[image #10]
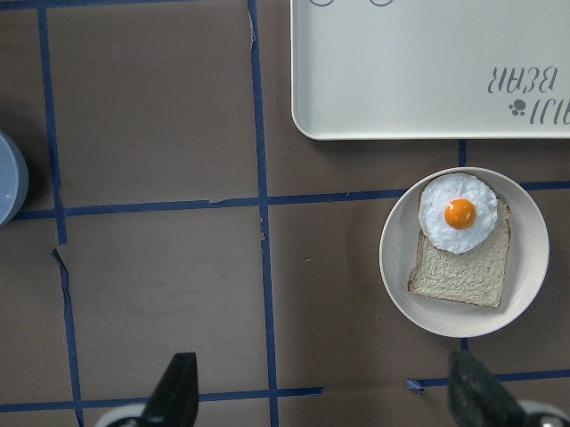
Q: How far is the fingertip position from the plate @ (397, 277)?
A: around 35.3 cm
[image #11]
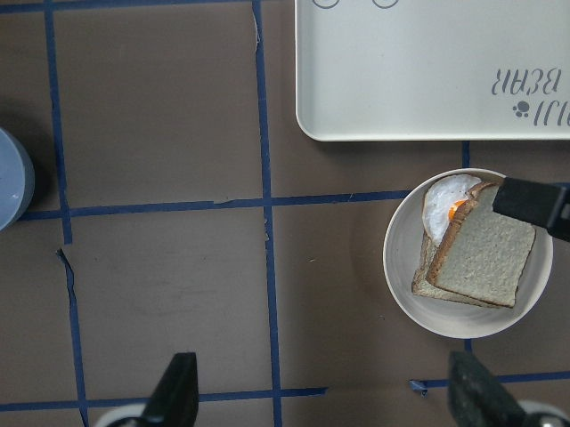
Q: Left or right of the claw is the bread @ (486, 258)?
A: right
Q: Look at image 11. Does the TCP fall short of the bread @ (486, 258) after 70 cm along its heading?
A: no
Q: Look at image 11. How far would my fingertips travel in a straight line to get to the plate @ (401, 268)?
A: around 35.9 cm
